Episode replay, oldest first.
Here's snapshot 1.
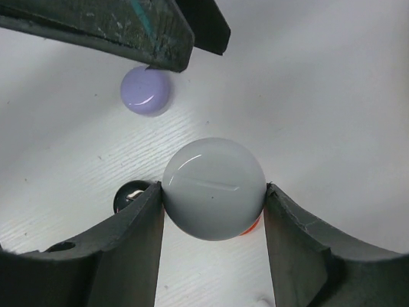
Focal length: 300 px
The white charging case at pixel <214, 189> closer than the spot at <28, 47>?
Yes
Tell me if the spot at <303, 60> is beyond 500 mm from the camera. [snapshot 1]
No
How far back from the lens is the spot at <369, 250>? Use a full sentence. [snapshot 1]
The spot at <369, 250> lies at roughly 66 mm from the camera.
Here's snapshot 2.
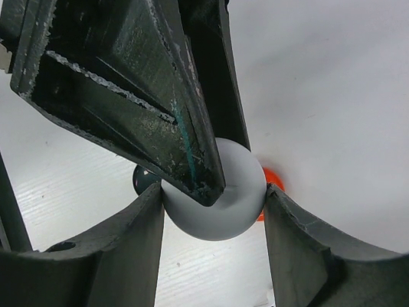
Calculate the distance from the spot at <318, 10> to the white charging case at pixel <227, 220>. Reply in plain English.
Straight-line distance, the spot at <318, 10> to the white charging case at pixel <227, 220>: 236 mm.
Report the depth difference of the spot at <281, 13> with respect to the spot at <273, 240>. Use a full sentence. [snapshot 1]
The offset in depth of the spot at <281, 13> relative to the spot at <273, 240> is 177 mm.
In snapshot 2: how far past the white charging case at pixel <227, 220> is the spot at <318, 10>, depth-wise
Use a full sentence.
The additional distance from the camera to the spot at <318, 10>, beyond the white charging case at pixel <227, 220>, is 140 mm.
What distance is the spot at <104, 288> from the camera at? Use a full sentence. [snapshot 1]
The estimated depth of the spot at <104, 288> from the camera is 68 mm.
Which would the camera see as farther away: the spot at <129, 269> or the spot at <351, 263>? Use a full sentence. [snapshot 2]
In terms of distance to the camera, between the spot at <129, 269> and the spot at <351, 263> the larger belongs to the spot at <129, 269>.
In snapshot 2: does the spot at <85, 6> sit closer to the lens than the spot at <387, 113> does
Yes
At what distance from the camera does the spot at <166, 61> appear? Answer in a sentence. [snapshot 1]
The distance from the camera to the spot at <166, 61> comes out to 92 mm.
